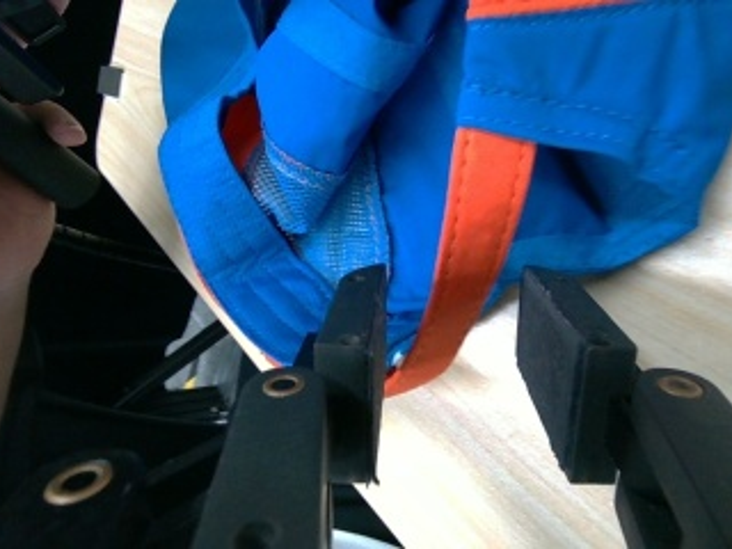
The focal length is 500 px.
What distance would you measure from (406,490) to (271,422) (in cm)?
9.7

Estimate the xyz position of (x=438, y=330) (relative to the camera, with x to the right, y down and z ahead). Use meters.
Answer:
(0.015, 0.012, 0.104)

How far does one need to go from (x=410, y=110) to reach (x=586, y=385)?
0.302ft

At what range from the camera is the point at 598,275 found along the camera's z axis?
0.100m

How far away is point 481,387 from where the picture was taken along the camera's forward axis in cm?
12.7

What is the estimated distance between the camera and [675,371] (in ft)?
0.218

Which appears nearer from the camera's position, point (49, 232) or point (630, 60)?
point (630, 60)

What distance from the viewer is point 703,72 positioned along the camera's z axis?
3.05 inches

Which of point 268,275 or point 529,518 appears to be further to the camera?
point 268,275

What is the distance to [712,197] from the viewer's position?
0.295 ft

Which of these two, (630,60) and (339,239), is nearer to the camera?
(630,60)

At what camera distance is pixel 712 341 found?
0.292ft

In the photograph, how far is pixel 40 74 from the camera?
0.595 ft

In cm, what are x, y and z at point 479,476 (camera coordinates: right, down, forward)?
(2.9, 5.2, 12.7)

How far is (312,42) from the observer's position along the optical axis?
12.0cm

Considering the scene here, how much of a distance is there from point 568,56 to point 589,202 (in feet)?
0.108

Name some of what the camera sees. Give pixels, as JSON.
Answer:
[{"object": "orange band", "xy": [474, 245]}]
